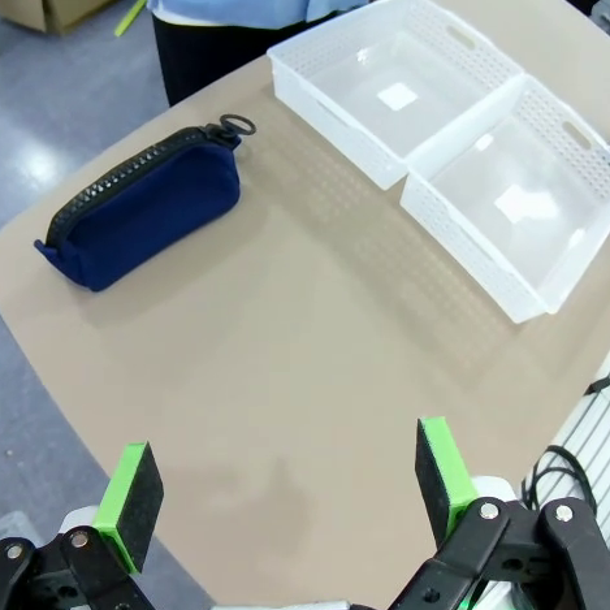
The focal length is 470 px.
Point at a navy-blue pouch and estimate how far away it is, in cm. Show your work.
Pixel: (177, 185)
Edges: (52, 263), (233, 150)
Size in the image = √((233 - 52)² + (263 - 150)²) = 213 px
True size ≈ 21.2 cm
Depth = focal length · true size / size in the image = 470 · 21.2 / 213 = 46.8 cm
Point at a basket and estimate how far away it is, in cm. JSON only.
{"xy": [380, 77], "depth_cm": 58.0}
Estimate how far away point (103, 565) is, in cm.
8.5
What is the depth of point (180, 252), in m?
0.493
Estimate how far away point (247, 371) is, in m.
0.455
